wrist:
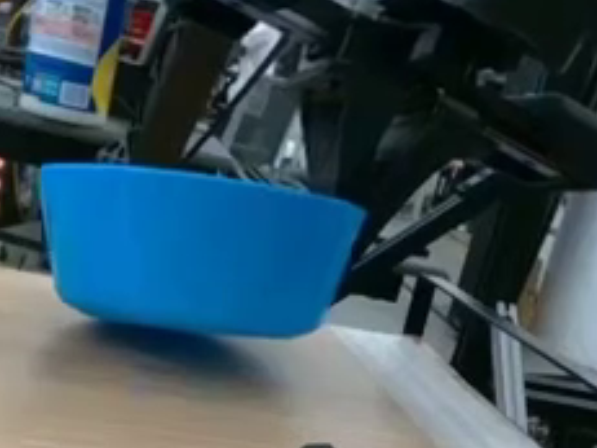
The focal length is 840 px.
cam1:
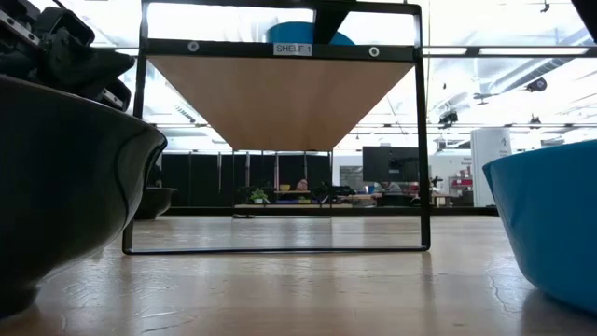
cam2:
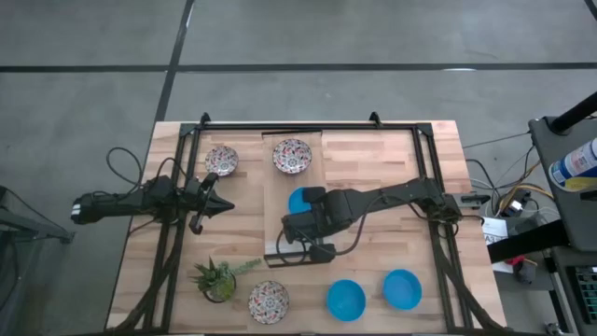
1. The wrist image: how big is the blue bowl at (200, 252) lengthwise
10.5 centimetres
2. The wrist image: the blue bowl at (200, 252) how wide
5.1 centimetres
